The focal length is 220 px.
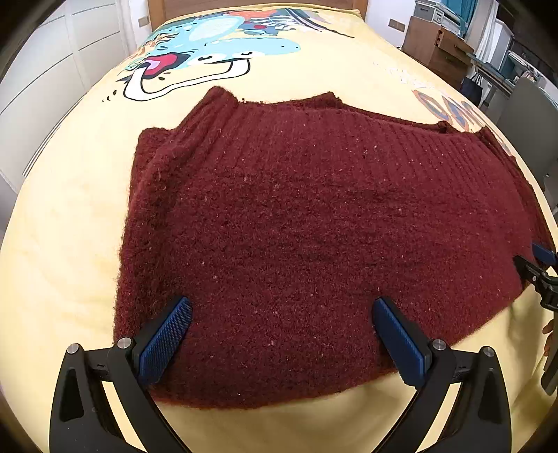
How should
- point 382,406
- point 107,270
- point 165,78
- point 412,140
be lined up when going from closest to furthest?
point 382,406, point 107,270, point 412,140, point 165,78

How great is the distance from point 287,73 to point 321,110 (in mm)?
174

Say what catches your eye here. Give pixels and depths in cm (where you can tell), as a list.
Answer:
- wooden cabinet [439, 52]
- dark red knitted sweater [296, 227]: 11.1 cm
- yellow bed cover [62, 244]

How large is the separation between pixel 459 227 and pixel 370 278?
92mm

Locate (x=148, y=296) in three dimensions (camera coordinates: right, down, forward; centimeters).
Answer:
(-6.9, 3.2, 9.3)

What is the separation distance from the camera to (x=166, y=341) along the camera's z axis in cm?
7.5

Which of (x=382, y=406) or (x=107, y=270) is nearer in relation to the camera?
(x=382, y=406)

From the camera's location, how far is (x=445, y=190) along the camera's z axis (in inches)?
4.98

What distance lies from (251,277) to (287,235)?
28mm

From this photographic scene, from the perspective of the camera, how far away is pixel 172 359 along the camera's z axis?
3.27 inches

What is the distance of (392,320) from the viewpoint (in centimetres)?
8.2

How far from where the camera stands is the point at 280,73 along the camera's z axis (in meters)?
0.25

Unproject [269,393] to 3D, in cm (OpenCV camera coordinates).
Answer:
(-0.5, 7.6, 8.3)

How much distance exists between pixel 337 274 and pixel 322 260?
1.0 cm

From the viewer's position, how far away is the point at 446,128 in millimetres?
194

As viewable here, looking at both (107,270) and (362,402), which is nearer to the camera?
(362,402)

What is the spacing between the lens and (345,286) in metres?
0.10

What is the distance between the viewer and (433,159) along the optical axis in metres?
0.14
